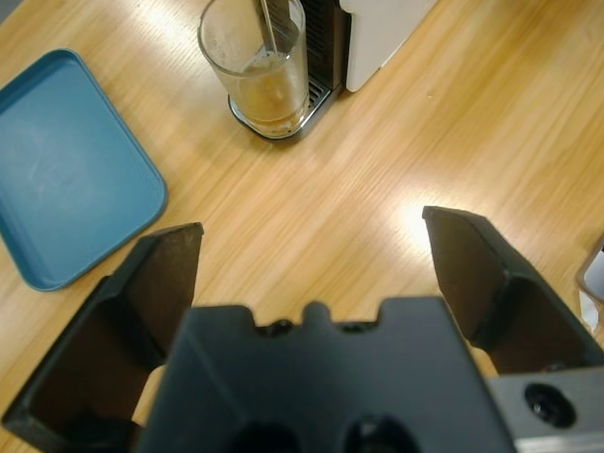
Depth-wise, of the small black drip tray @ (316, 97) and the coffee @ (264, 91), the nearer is the coffee.
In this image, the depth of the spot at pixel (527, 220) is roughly 10.4 inches.
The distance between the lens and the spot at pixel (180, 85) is 12.7 inches.
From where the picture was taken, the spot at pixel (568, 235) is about 10.2 inches away.
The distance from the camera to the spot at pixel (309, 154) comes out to 11.6 inches.
